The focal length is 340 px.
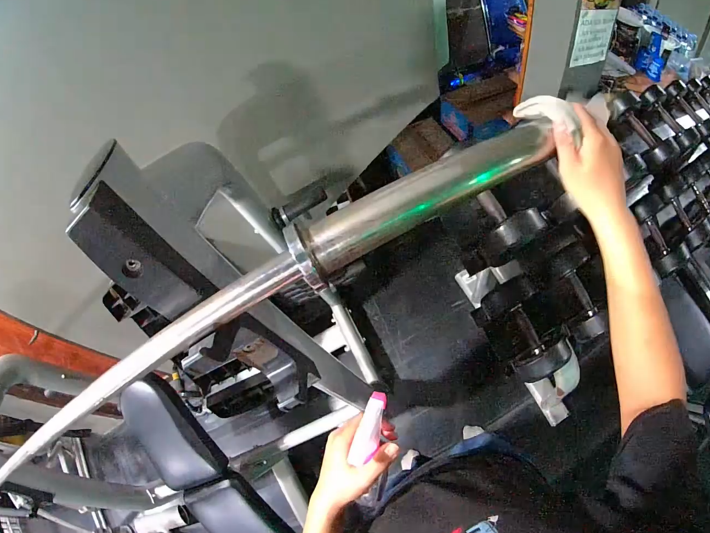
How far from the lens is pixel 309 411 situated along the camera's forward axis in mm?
1371

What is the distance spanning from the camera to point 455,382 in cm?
130.1

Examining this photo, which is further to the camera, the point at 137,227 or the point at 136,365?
the point at 136,365

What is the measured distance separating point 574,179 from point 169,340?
0.44 meters

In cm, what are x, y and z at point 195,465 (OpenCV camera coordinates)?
(-47.9, 55.1, 76.5)

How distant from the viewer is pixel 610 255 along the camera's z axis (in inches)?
10.86

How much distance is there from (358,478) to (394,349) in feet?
3.76

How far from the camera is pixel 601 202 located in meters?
0.27

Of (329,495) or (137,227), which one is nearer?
(137,227)

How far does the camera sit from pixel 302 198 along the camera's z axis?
3.321ft

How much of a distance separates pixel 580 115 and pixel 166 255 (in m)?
0.42

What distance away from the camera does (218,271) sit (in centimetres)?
39.2

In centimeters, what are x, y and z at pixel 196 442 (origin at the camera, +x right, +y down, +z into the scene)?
(-45.8, 47.3, 77.0)

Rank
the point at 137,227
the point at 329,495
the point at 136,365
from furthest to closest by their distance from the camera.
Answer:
the point at 329,495 > the point at 136,365 > the point at 137,227

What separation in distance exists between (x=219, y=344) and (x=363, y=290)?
1.37 m

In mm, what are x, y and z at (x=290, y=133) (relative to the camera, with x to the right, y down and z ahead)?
(-188, -373, 884)

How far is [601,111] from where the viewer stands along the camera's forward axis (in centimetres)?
28.6

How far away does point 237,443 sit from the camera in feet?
4.65

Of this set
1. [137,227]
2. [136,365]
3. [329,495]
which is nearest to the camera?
[137,227]

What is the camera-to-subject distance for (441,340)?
4.560 ft

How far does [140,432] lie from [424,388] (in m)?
1.12

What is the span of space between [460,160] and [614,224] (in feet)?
0.57
